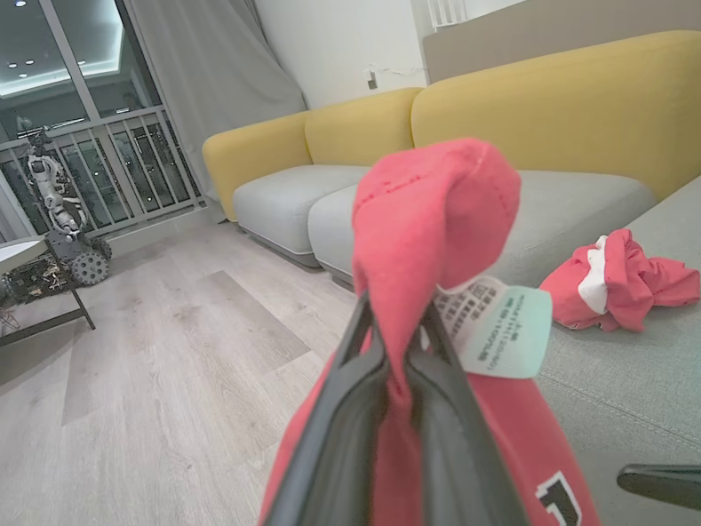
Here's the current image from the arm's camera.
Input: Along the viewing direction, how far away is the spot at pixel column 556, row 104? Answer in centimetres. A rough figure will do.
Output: ~125 cm.
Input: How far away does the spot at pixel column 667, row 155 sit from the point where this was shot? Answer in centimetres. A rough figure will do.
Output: ~102 cm.
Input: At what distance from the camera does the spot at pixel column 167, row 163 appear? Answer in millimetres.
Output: ~3760 mm.
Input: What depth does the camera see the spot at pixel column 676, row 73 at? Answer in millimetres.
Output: ~950 mm.
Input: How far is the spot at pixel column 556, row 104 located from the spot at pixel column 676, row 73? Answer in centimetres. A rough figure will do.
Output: ~35 cm.
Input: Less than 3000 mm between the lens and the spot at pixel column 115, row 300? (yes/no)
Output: Yes.
